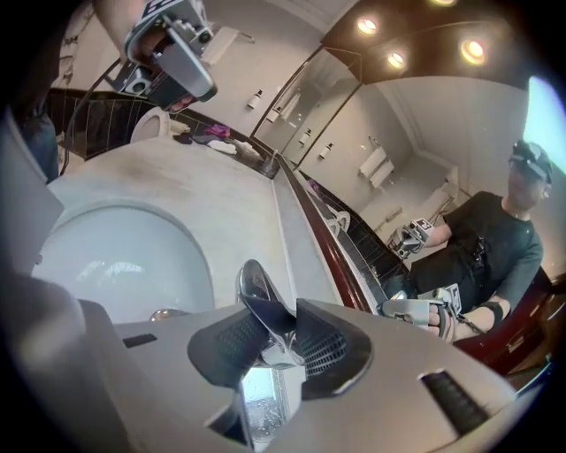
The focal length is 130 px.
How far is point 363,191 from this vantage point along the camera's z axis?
58.18 inches

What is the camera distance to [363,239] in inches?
61.59

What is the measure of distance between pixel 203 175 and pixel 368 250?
175.8 centimetres

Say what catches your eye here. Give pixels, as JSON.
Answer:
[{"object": "slim chrome faucet lever", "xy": [252, 291]}]

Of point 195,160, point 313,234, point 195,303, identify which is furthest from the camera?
point 195,160

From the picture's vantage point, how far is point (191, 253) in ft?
0.652

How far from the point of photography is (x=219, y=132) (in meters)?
0.843

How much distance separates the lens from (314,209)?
32.3cm

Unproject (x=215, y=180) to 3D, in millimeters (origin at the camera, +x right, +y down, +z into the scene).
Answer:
(-230, -160, 403)

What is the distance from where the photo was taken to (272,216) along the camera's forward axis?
456 millimetres

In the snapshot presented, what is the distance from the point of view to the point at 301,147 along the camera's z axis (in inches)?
46.22

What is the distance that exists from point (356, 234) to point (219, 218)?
5.785ft

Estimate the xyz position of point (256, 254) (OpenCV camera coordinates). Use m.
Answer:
(-0.062, 0.056, 0.286)

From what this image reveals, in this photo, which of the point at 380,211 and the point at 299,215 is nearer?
the point at 299,215

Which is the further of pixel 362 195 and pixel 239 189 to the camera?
pixel 362 195

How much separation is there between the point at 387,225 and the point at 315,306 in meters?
1.726

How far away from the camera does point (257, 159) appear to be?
2.881 ft

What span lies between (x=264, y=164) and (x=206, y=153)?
369mm
